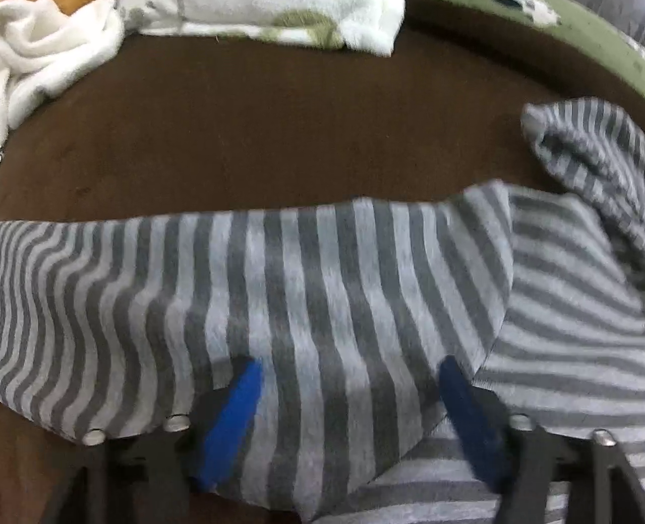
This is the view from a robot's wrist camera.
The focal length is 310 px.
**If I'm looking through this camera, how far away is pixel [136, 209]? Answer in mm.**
164 mm

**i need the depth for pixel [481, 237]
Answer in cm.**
14.2 cm

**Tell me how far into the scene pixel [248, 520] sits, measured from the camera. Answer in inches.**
3.5 in

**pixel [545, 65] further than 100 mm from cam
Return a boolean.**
true

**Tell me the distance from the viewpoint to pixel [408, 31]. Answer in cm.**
32.1 cm

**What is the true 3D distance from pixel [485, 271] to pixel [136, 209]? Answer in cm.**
19.7 cm

